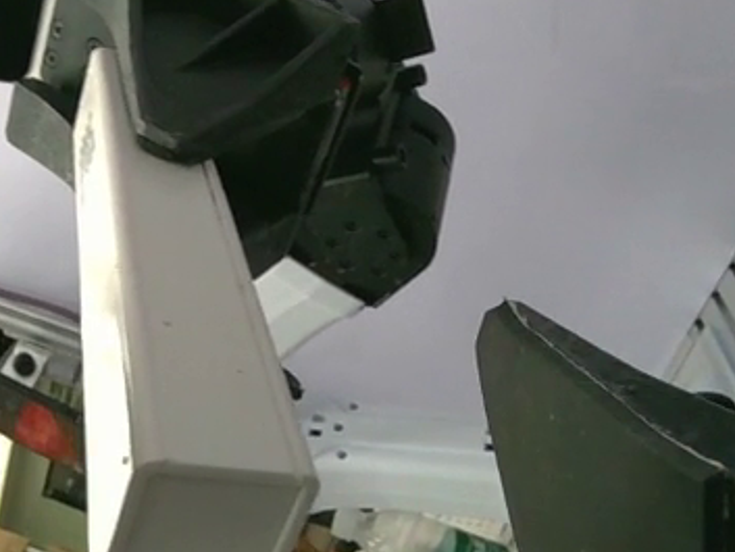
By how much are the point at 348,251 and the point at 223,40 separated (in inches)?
6.86

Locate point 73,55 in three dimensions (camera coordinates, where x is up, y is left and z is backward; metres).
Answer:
(0.071, 0.094, -0.275)

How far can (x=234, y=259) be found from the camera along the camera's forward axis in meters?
0.159

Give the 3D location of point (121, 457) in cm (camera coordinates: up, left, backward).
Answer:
(-2.4, 3.2, -11.7)

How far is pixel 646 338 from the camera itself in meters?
0.845

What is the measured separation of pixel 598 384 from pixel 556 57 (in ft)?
2.168

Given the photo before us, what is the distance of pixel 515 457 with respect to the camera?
0.429ft

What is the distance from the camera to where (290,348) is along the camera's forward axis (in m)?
0.460

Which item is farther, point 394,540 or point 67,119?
point 394,540

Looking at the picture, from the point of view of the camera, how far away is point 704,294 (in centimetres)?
82.0

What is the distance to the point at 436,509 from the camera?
53.3cm

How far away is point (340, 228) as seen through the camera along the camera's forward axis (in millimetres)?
375

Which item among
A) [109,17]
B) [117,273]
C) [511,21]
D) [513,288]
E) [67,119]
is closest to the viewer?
[117,273]

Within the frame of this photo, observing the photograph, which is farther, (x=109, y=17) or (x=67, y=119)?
(x=67, y=119)

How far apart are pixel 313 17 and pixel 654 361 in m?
0.689

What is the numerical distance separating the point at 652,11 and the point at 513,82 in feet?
0.377

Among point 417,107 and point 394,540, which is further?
point 394,540

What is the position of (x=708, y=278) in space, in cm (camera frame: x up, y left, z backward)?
(0.0, -28.7, -81.1)

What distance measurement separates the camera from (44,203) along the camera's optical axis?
0.830 m

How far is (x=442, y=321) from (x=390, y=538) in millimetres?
223

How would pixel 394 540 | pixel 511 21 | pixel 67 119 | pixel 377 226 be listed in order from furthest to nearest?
pixel 394 540, pixel 511 21, pixel 377 226, pixel 67 119

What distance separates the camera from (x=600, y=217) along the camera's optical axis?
2.596ft

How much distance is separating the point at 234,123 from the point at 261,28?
52mm
